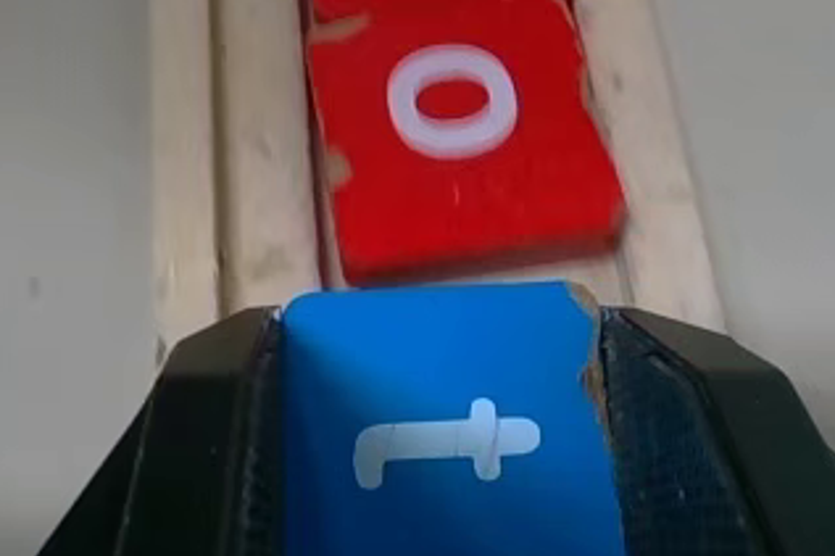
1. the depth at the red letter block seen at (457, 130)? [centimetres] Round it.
About 11 cm.
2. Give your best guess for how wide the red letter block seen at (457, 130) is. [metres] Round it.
Looks like 0.03 m.
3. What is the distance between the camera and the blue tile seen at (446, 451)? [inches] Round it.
It's about 4 in away.
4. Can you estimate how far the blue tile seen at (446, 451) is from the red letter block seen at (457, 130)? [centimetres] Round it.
Best guess: 4 cm.
